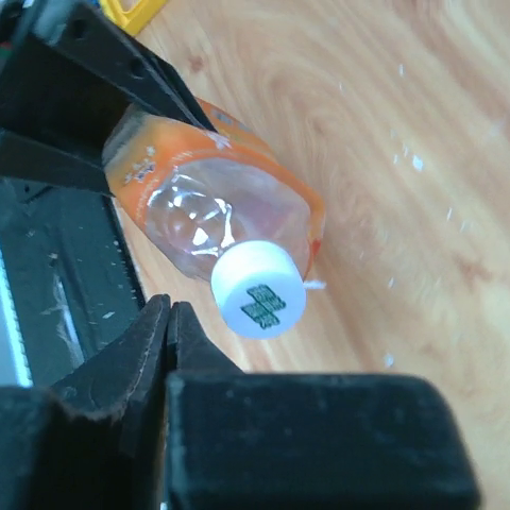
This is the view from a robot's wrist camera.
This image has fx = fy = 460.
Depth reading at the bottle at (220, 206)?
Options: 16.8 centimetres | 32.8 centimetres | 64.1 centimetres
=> 16.8 centimetres
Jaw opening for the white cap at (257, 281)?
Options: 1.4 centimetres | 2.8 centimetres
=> 2.8 centimetres
